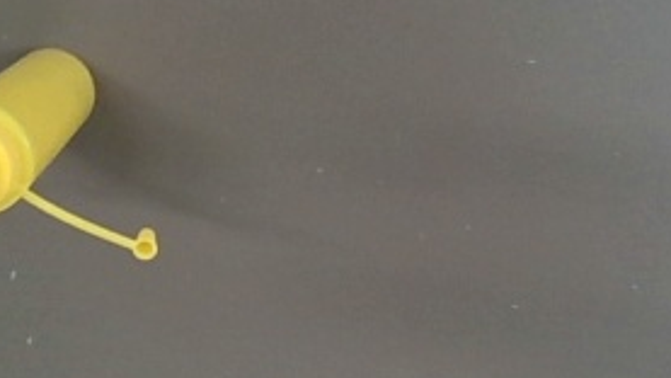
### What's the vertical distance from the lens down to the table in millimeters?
roughly 498 mm

